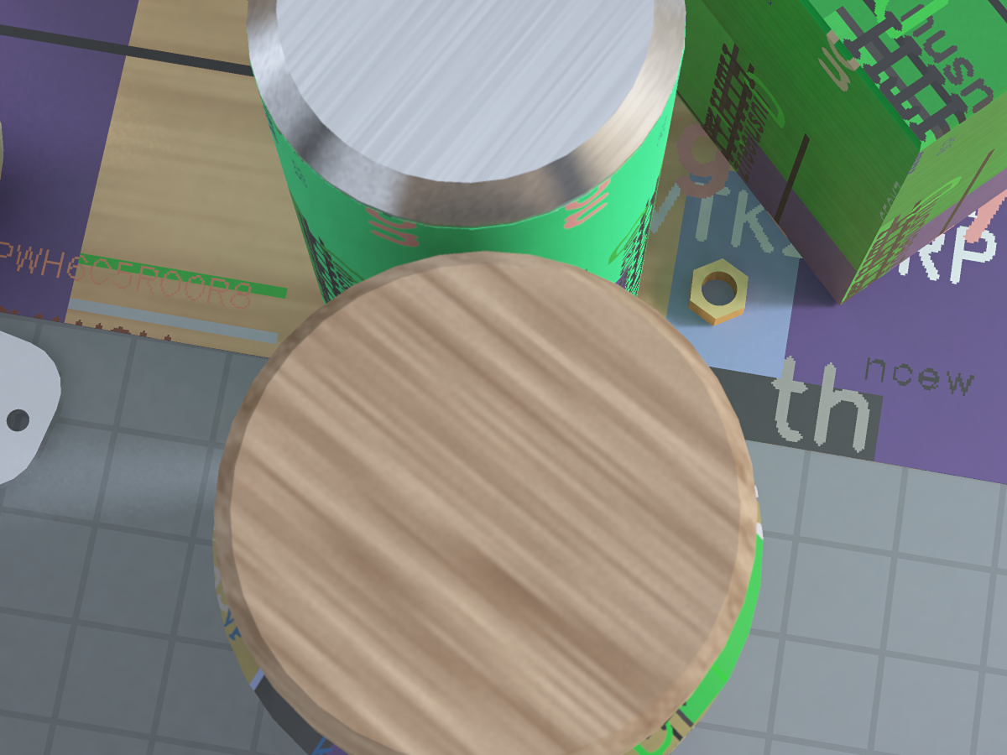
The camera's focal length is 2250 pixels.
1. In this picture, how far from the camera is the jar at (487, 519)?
9.3 inches
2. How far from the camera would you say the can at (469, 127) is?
10.4 inches
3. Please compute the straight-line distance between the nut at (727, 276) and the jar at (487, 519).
6.5 inches
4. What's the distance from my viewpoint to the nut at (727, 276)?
15.5 inches
